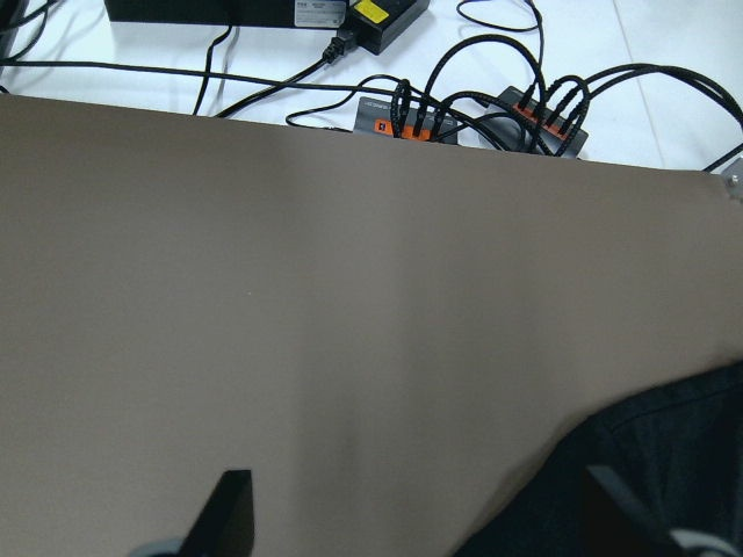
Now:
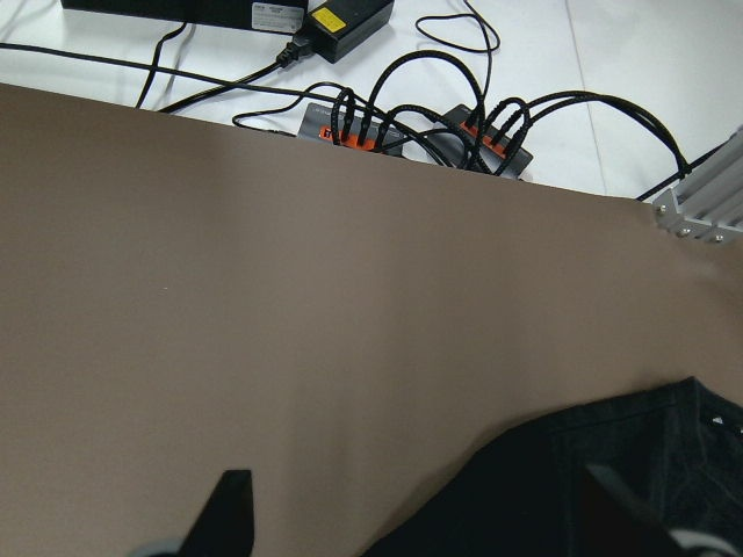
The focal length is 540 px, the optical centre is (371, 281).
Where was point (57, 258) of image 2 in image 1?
[145, 269]
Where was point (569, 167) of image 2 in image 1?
[624, 142]
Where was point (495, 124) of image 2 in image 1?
[549, 105]
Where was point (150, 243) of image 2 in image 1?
[231, 249]
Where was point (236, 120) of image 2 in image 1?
[289, 119]
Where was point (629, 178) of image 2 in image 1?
[687, 149]
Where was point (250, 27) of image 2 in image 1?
[293, 25]
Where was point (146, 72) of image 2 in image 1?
[200, 79]
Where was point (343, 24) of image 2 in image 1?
[385, 15]
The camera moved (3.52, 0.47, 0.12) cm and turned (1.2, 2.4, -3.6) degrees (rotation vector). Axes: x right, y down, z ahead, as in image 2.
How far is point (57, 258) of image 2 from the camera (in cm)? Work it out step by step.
Match in image 1: (145, 269)
Lens distortion: small
Corrected for the turn = (145, 269) rotated by (-1.2, -2.4, 3.6) degrees = (119, 265)
Shift in x = 119 - 57 = 62 px
Pixels from centre = 119 - 371 = -252 px
Depth = (focal length · move right - pixels from centre · move ahead) / shift = (540 · 3.52 - (-252) · 0.12) / 62 = (1900.8 - (-30.24)) / 62 = 1931.04 / 62 = 31.1 cm
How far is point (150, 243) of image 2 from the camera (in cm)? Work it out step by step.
Match in image 1: (231, 249)
Lens distortion: small
Corrected for the turn = (231, 249) rotated by (-1.2, -2.4, 3.6) degrees = (209, 250)
Shift in x = 209 - 150 = 59 px
Pixels from centre = 209 - 371 = -162 px
Depth = (focal length · move right - pixels from centre · move ahead) / shift = (540 · 3.52 - (-162) · 0.12) / 59 = (1900.8 - (-19.44)) / 59 = 1920.24 / 59 = 32.5 cm
